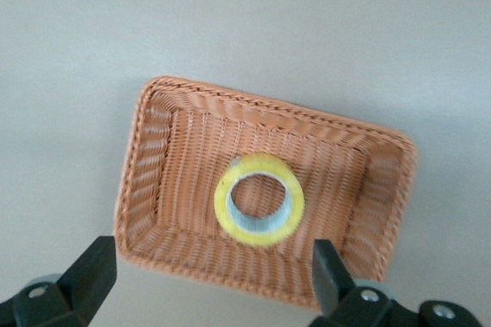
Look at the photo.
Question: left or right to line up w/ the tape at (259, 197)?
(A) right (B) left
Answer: A

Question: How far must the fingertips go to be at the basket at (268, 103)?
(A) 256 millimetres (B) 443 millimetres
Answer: A

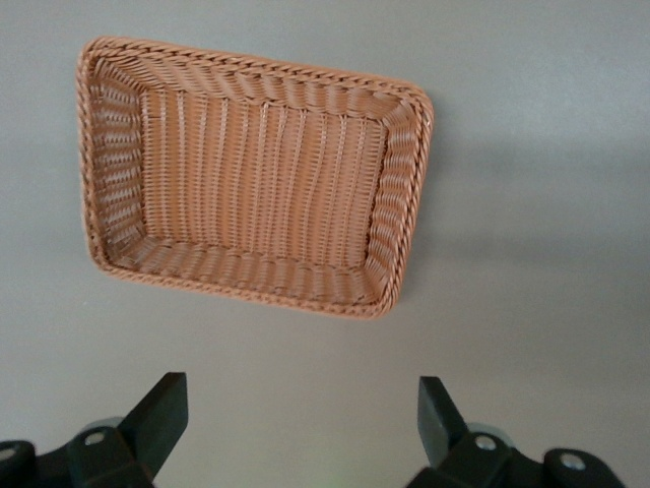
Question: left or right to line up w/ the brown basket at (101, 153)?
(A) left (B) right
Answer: A

